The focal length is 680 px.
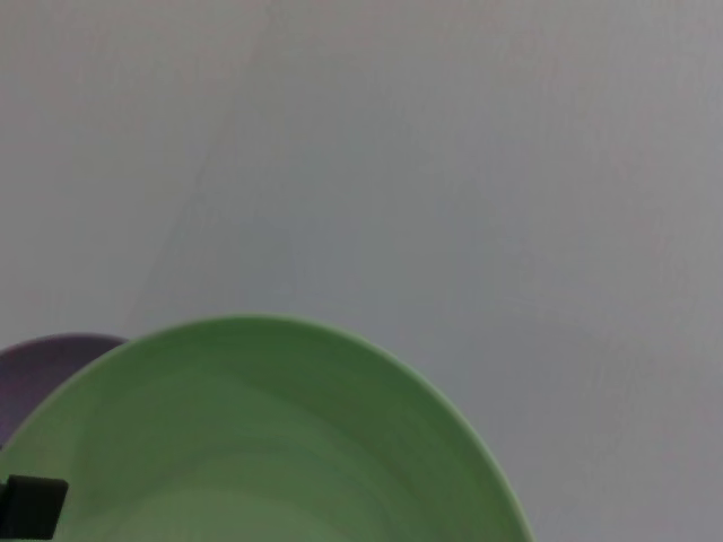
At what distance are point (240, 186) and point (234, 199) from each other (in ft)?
0.04

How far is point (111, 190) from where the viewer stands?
1.863 ft

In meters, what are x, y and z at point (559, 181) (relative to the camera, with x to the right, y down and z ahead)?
(0.143, -0.069, 0.516)

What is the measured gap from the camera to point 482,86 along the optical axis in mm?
544

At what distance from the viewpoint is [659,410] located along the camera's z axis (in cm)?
47.1

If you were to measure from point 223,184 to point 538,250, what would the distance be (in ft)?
0.84

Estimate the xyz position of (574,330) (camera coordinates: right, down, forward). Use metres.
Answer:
(0.147, 0.041, 0.492)

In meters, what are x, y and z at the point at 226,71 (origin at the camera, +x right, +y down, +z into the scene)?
(-0.121, -0.171, 0.585)

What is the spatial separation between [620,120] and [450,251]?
0.16m

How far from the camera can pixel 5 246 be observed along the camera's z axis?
0.56 m

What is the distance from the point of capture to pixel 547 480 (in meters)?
0.47

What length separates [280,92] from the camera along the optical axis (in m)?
0.57

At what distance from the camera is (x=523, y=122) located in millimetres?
532

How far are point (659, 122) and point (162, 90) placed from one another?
1.311 feet

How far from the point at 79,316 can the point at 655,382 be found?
0.43m

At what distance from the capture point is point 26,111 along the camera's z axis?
0.58m

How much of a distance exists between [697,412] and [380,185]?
278mm

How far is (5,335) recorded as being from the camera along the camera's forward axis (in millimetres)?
543
